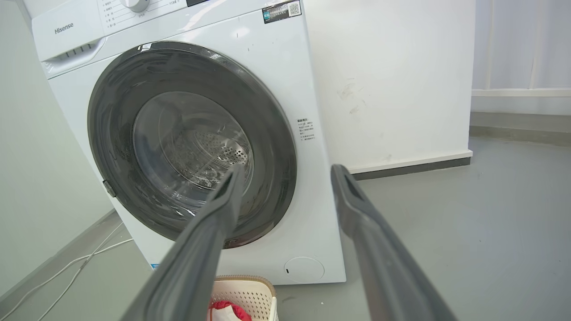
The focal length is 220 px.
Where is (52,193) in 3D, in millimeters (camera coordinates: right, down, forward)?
(-1127, 170, 1030)

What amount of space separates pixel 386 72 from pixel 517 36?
0.828 metres

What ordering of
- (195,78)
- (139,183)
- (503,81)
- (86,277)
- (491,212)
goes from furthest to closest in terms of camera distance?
(503,81) > (86,277) > (491,212) > (139,183) > (195,78)

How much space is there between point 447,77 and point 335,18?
0.529 meters

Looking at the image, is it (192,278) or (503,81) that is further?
(503,81)

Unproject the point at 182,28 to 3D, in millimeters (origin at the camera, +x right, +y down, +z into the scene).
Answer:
(-190, -245, 407)

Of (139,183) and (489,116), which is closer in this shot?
(139,183)

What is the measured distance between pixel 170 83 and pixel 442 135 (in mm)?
1113

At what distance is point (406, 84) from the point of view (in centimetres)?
93.8

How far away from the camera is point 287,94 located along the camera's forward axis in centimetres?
42.7

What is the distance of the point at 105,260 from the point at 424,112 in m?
1.633

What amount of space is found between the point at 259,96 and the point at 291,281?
1.793 ft

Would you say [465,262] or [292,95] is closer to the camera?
[292,95]

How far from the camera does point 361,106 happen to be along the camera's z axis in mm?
1004

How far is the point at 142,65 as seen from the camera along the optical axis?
16.04 inches

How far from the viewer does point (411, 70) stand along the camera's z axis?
91.2 centimetres

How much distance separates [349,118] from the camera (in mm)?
1034

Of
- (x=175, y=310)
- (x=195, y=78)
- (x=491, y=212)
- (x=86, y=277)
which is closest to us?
(x=175, y=310)

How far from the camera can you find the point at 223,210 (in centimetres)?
8.4

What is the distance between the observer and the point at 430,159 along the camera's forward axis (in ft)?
3.426

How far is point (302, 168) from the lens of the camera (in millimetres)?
489

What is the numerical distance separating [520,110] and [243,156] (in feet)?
5.348

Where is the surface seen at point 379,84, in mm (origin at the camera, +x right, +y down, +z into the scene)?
(416, -321, 954)
